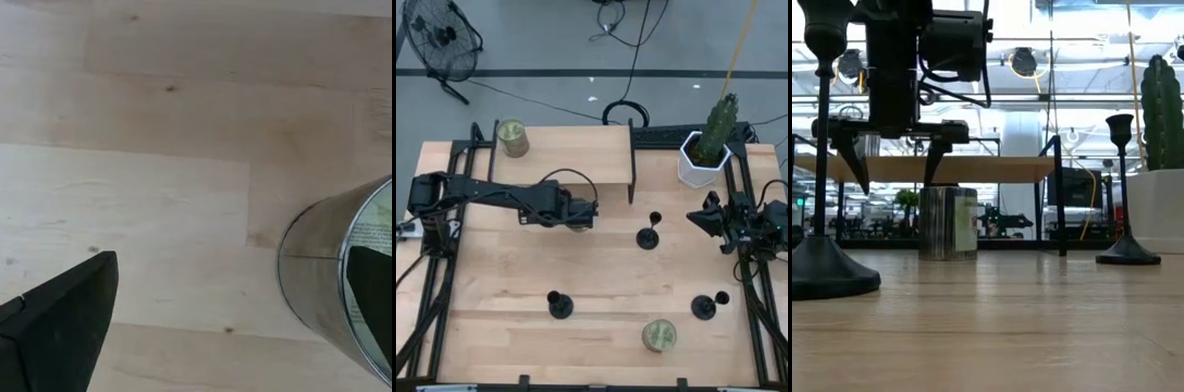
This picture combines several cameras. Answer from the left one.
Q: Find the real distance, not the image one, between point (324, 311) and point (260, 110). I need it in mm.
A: 120
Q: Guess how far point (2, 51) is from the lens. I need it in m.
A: 0.218
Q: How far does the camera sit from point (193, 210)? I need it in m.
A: 0.198
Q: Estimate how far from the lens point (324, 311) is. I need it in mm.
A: 125
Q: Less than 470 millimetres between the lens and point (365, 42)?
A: yes
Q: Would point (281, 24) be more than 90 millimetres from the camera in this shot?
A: yes
